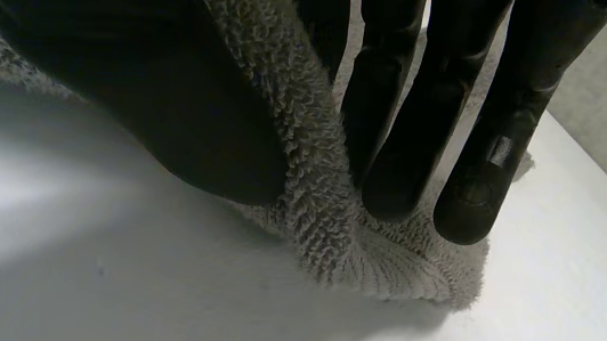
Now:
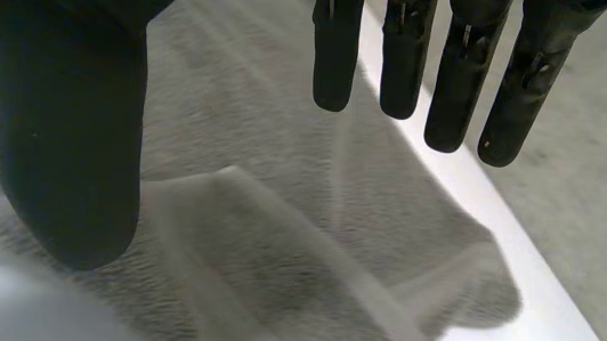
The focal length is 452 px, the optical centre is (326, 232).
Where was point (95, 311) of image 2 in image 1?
[141, 165]
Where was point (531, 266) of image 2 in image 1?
[575, 158]
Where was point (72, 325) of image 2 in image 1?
[120, 176]
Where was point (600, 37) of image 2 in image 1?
out of view
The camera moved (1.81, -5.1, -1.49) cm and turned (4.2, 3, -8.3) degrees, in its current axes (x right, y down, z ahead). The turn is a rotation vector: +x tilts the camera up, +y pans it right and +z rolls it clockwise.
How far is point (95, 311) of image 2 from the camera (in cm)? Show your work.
In image 1: (141, 165)
Lens distortion: small
Without the rotation = (141, 165) rotated by (-4.2, -3, 8.3) degrees = (124, 169)
Shift in y = 169 - 311 = -142 px
Pixels from centre = 169 - 232 = -63 px
Depth = (focal length * move down - pixels from centre * move ahead) / shift = (452 * (-5.1) - (-63) * (-1.49)) / (-142) = (-2305.2 - 93.87) / (-142) = -2399.07 / (-142) = 16.9 cm
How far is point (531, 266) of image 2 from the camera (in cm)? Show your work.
In image 1: (575, 158)
Lens distortion: small
Without the rotation = (575, 158) rotated by (-4.2, -3, 8.3) degrees = (549, 227)
Shift in y = 227 - 266 = -39 px
Pixels from centre = 227 - 232 = -5 px
Depth = (focal length * move down - pixels from centre * move ahead) / shift = (452 * (-5.1) - (-5) * (-1.49)) / (-39) = (-2305.2 - 7.45) / (-39) = -2312.65 / (-39) = 59.3 cm
